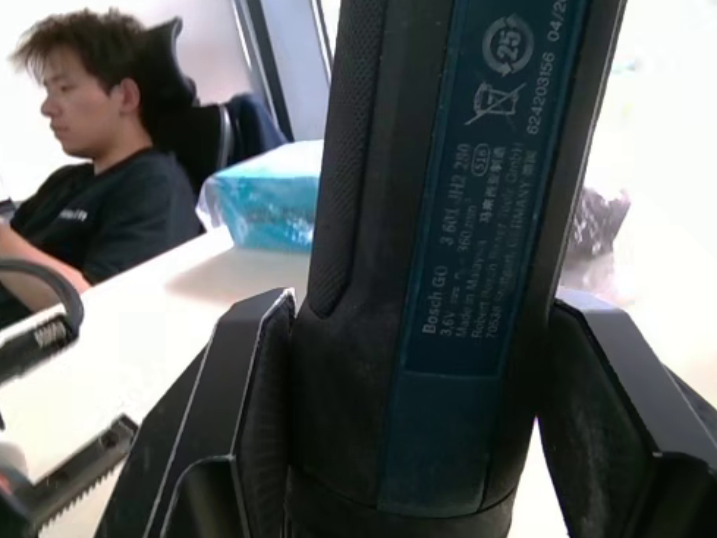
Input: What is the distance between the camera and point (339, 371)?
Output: 7.6 centimetres
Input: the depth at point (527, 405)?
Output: 7.9 centimetres
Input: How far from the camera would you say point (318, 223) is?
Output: 7.5 centimetres
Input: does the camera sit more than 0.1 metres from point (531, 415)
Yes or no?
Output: no
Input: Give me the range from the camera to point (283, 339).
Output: 8.3 centimetres
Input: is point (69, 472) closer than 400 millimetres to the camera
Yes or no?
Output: yes
